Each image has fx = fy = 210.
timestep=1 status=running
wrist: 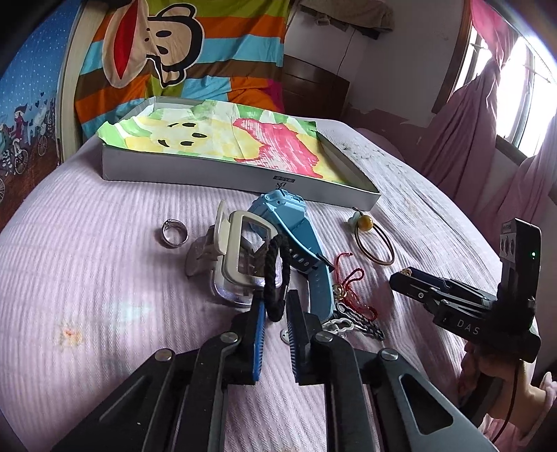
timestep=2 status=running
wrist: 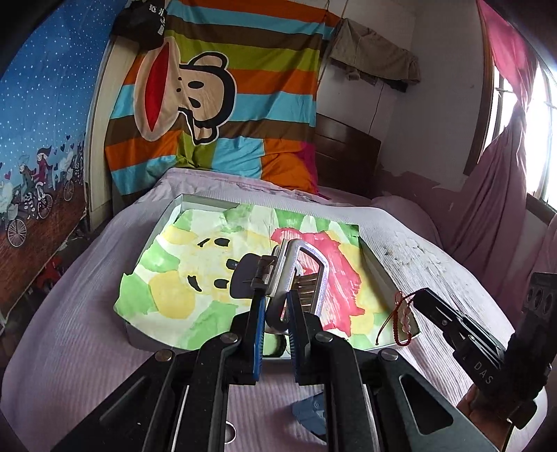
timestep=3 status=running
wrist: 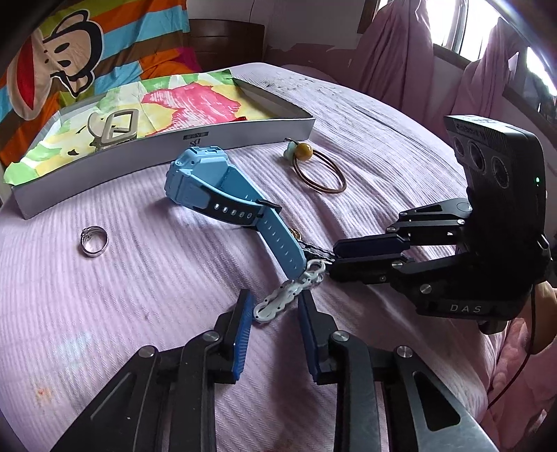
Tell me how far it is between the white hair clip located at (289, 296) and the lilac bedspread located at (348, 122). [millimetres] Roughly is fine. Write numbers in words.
Three hundred thirteen millimetres
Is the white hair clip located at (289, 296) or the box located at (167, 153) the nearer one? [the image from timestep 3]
The white hair clip
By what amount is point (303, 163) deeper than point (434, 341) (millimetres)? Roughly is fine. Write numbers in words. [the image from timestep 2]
One thousand twenty-eight millimetres
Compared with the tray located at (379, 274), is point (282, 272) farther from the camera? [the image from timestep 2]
No
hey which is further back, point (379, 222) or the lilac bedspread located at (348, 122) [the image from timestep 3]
The lilac bedspread located at (348, 122)
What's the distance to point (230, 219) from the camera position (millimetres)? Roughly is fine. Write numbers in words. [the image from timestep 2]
Three hundred thirty-eight millimetres
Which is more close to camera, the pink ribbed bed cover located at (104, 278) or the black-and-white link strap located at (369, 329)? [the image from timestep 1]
The pink ribbed bed cover
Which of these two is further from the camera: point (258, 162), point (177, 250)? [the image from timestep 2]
Point (258, 162)
